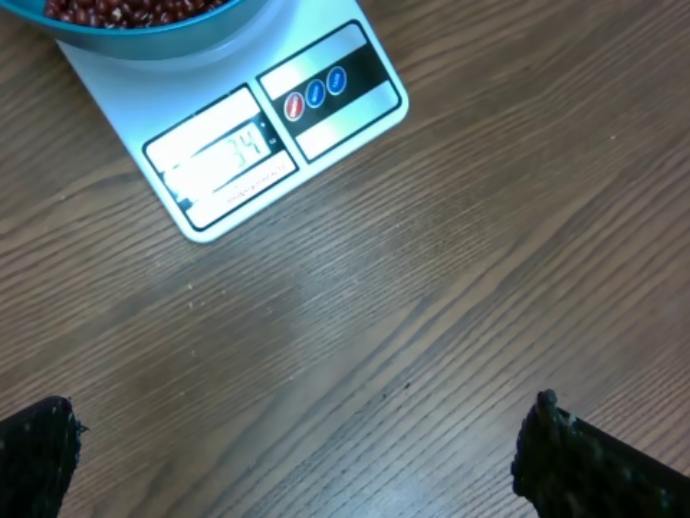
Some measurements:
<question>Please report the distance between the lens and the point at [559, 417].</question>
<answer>8.7cm</answer>
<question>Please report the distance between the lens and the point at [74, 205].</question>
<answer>25.3cm</answer>
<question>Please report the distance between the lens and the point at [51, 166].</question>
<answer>25.1cm</answer>
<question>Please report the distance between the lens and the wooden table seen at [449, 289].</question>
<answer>29.7cm</answer>
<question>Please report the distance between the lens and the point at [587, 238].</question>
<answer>31.6cm</answer>
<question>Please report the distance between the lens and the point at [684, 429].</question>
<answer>32.7cm</answer>
